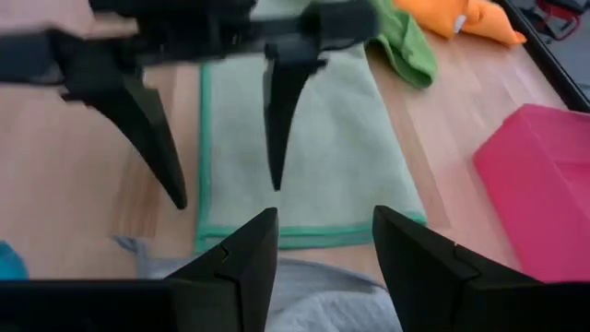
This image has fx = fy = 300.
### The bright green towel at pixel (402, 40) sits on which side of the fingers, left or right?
right

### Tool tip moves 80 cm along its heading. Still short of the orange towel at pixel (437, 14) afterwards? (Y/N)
N

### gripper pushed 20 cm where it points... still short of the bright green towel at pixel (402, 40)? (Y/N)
Y

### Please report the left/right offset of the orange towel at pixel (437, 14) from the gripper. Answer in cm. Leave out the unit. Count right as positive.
18.4

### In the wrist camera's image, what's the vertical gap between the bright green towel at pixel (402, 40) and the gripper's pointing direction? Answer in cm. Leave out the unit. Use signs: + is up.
7.3

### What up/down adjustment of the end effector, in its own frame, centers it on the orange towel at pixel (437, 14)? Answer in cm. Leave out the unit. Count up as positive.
11.0

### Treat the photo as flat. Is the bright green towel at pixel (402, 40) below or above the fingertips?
above

